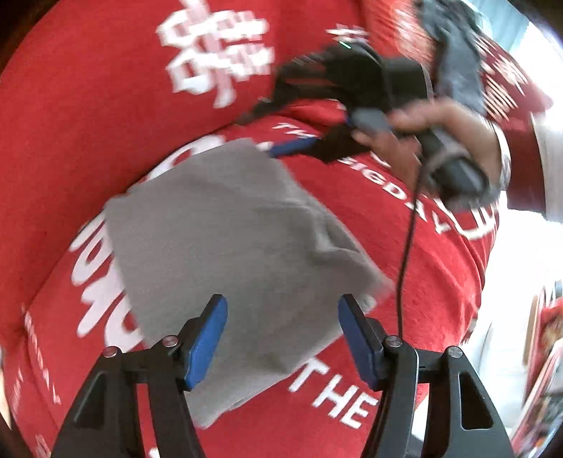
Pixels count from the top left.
farther from viewpoint the point at <282, 385> vs the point at <373, 229>:
point at <373, 229>
sensor-to-point at <362, 322> distance (millimeters):
86
nearer to lens (the point at <426, 209> / the point at <433, 349>):
point at <433, 349>
the point at <310, 310> distance to camera (millimeters):
179
lens-to-point at <225, 249> distance (millimeters):
208
